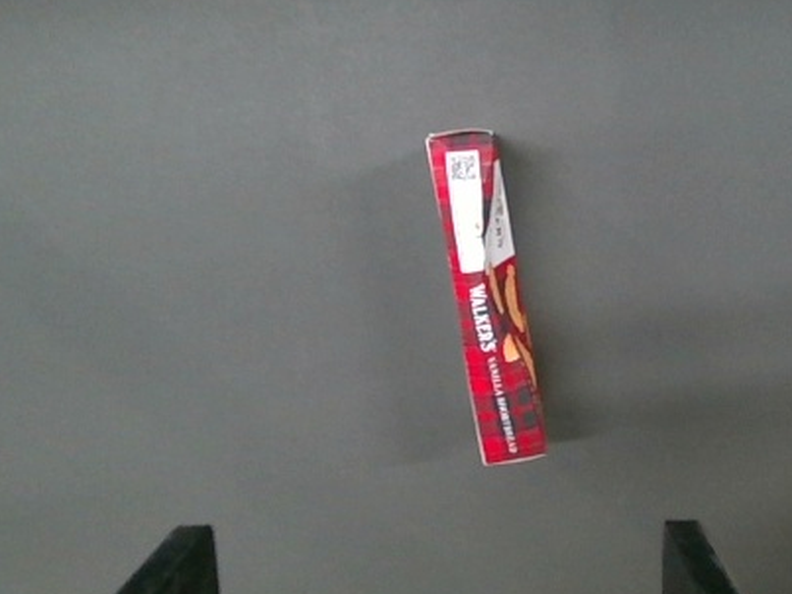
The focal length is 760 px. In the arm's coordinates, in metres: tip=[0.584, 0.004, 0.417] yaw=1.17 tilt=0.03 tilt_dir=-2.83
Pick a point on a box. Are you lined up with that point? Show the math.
Box: pixel (466, 166)
Spot straight below the gripper: (479, 301)
Gap right in the picture ≈ -0.007 m
Gap up in the picture ≈ 0.081 m
Picture right, in the arm's axes = (cos(yaw), sin(yaw)) = (cos(1.17), sin(1.17)) = (0.390, 0.921)
Picture up, in the arm's axes = (-sin(yaw), cos(yaw)) = (-0.921, 0.390)
Move = gap right · picture right + gap up · picture up = -0.007 · (0.390, 0.921) + 0.081 · (-0.921, 0.390) = (-0.077, 0.025) m
Target = tip + move = (0.584, 0.004) + (-0.077, 0.025) = (0.507, 0.029) m
Distance to move = √((-0.077)² + 0.025²) = 0.081 m
Lined up (within 0.02 m)? 0.081 ≥ 0.02, so no
